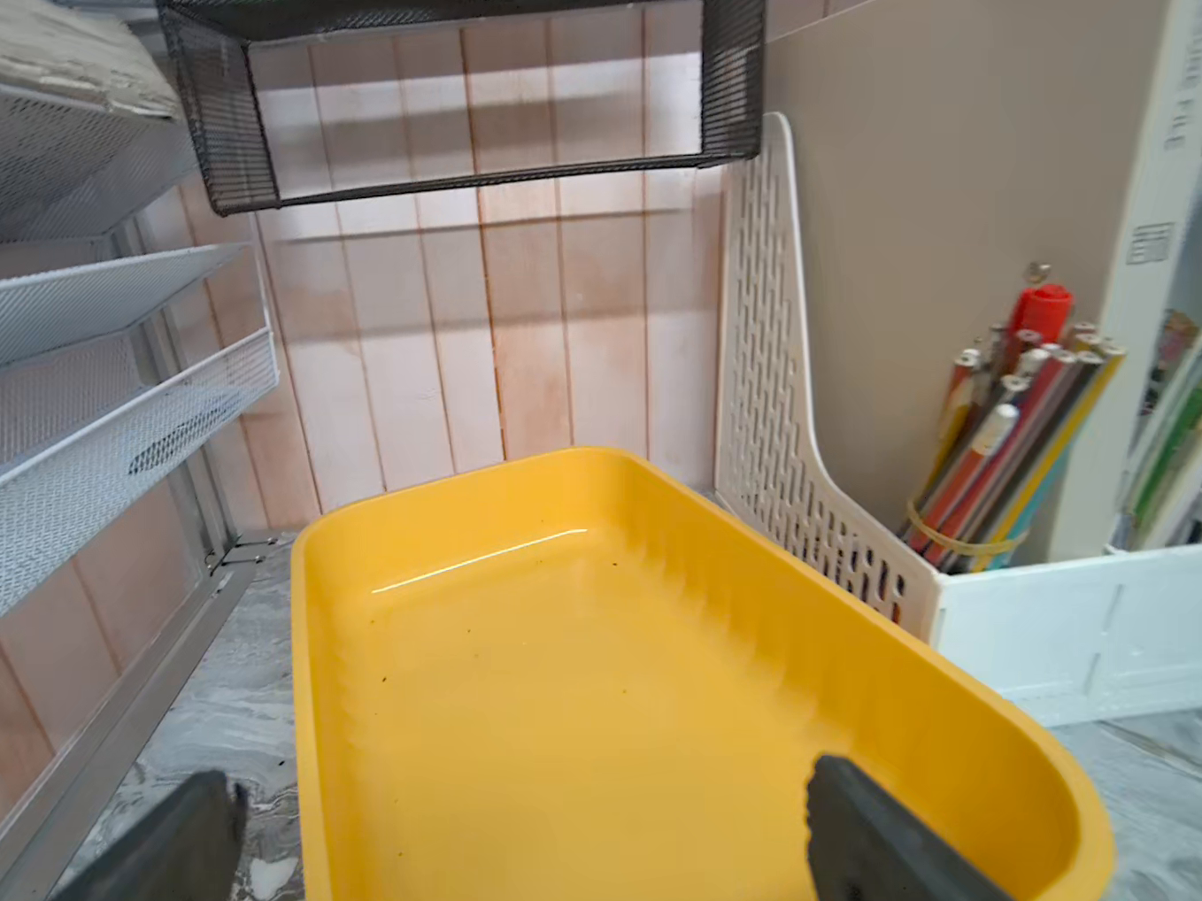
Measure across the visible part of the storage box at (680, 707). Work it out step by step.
Actual span ~ 27.2 cm
Edge pixels: (295, 707), (1015, 707)
Span in pixels = 1015 - 295 = 720 px
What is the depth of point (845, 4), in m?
0.452
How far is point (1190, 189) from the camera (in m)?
0.202
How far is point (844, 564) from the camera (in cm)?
32.6
